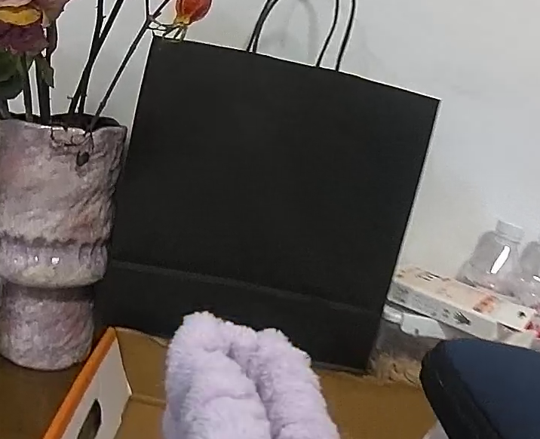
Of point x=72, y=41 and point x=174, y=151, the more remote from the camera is point x=72, y=41.
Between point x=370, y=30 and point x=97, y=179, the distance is 31.6 cm.
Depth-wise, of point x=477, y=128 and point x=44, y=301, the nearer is point x=44, y=301.
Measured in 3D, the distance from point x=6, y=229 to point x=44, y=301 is 8.1 cm.
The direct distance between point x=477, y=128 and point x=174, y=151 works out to 33.6 cm.
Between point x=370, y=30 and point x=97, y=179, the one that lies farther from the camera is point x=370, y=30.
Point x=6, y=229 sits 46.4 cm from the camera.
